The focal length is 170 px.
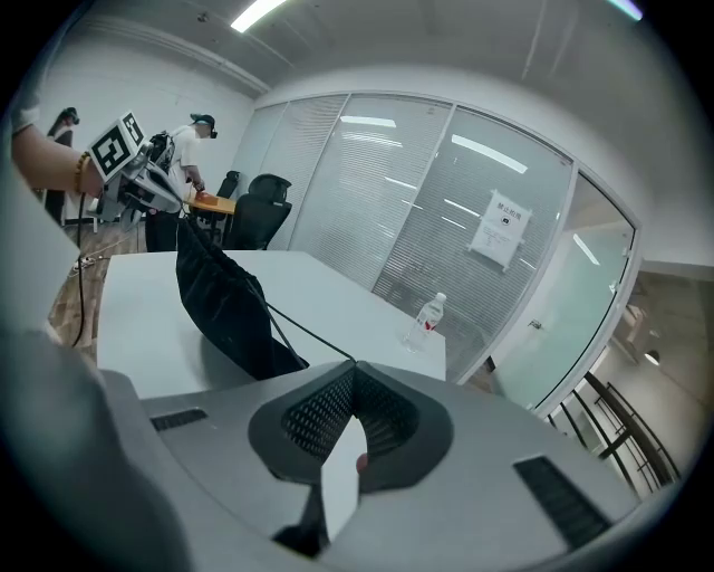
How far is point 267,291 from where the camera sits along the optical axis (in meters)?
0.533

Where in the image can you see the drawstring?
(318,337)

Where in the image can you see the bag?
(224, 304)

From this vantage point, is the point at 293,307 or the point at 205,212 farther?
the point at 205,212

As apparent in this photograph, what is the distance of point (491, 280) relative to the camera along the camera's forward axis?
104.3cm

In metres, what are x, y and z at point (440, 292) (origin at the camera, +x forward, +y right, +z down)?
(1.223, 0.634, 0.086)

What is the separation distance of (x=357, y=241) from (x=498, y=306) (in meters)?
1.252

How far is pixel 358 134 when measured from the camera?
130.2 centimetres

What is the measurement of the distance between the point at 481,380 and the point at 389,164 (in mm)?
2676

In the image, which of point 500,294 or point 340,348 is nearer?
point 340,348

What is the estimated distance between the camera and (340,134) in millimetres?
1374

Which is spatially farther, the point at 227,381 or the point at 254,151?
the point at 254,151

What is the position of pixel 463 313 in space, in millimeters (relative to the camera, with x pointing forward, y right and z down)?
(1162, 812, 249)

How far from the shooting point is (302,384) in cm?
7.4

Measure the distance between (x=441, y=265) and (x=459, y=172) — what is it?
2.375 ft

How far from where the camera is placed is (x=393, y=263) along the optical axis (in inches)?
53.21

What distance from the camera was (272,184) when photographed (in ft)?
2.943

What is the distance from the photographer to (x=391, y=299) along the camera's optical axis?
55.23 inches

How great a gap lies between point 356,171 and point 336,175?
214mm
